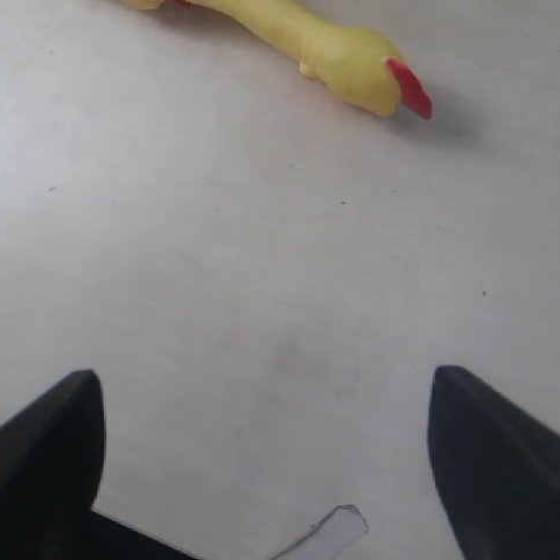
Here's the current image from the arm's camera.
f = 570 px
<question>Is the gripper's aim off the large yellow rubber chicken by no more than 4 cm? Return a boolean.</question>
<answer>False</answer>
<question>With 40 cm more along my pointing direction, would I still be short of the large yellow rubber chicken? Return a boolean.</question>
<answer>False</answer>
